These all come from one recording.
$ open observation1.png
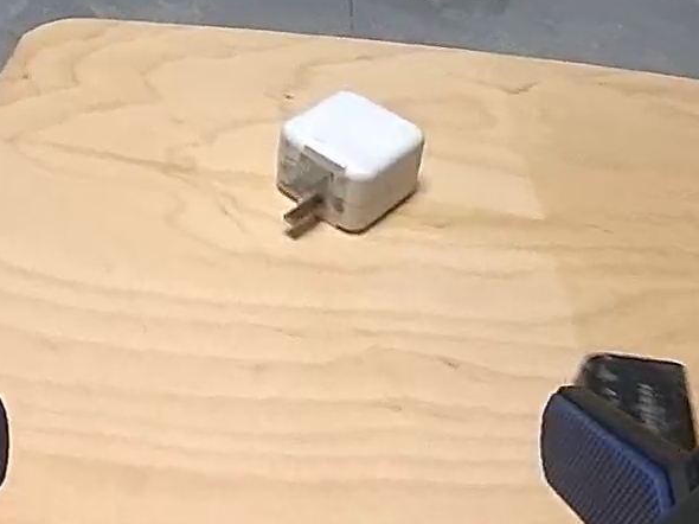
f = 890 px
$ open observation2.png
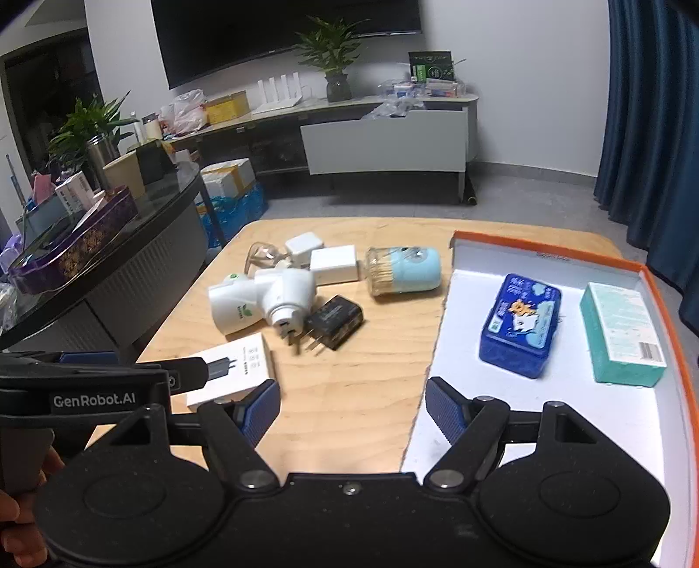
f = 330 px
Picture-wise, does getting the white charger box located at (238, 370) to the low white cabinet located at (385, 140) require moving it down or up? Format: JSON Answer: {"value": "up"}
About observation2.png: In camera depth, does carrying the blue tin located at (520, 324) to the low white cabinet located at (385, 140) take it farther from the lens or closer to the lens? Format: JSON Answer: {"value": "farther"}
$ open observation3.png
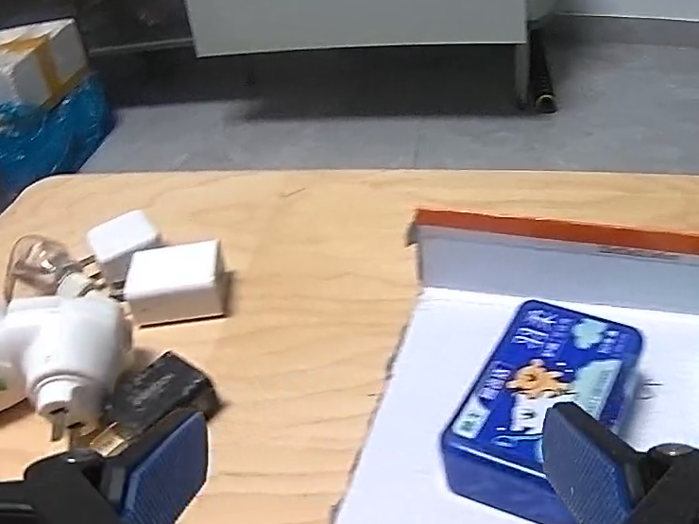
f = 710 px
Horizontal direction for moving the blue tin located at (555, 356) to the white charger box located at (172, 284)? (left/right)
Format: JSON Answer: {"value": "left"}
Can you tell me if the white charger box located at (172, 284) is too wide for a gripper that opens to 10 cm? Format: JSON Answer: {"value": false}
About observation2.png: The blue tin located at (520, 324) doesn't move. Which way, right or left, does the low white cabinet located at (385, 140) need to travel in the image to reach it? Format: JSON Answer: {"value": "right"}
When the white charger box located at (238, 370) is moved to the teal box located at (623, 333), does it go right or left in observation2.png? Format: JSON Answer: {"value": "right"}
